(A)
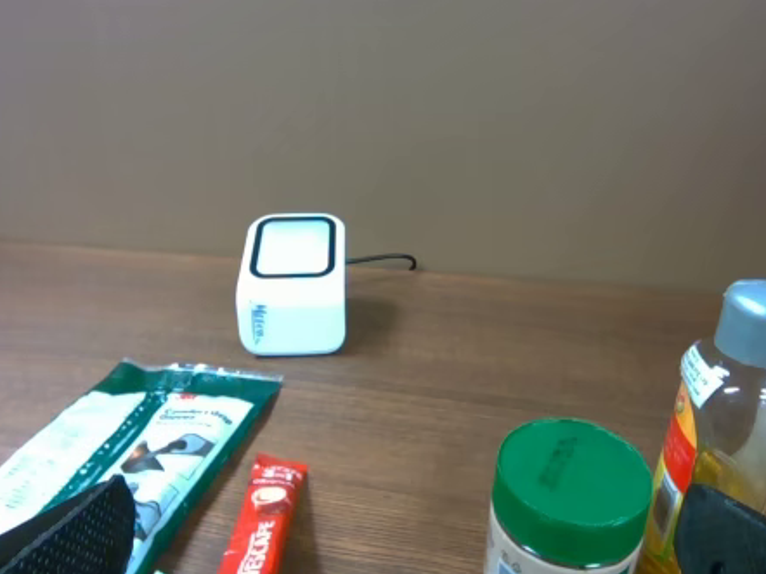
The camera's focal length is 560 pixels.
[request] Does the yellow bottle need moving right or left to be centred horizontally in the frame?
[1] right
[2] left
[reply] 2
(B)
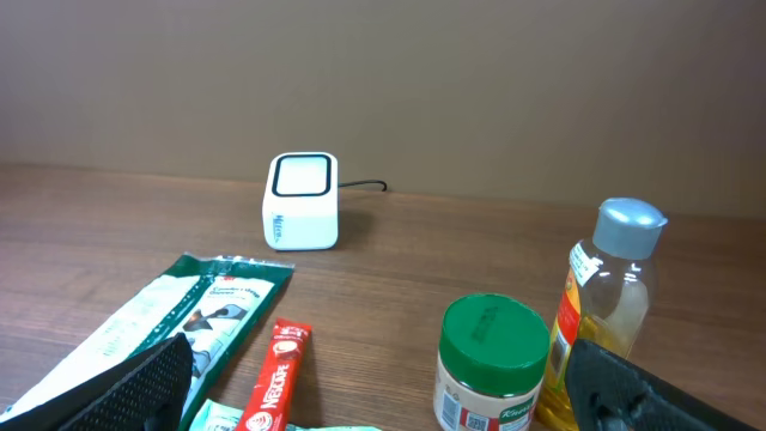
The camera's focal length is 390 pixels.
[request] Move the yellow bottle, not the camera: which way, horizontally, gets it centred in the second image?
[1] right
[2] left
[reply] 2
